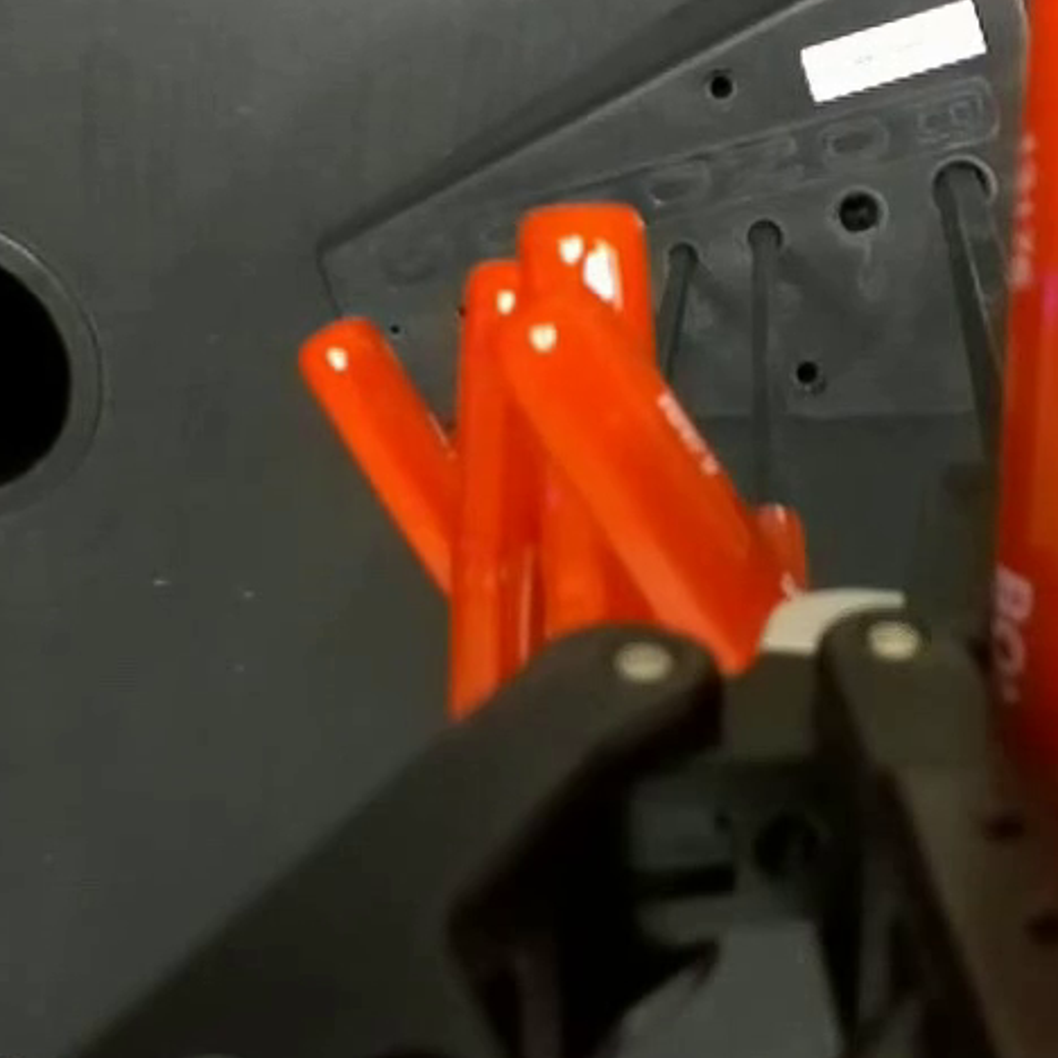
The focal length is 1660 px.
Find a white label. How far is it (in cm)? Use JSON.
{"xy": [918, 41], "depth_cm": 38.5}
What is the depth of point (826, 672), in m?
0.12
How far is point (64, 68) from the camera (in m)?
0.43
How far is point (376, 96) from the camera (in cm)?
43.0
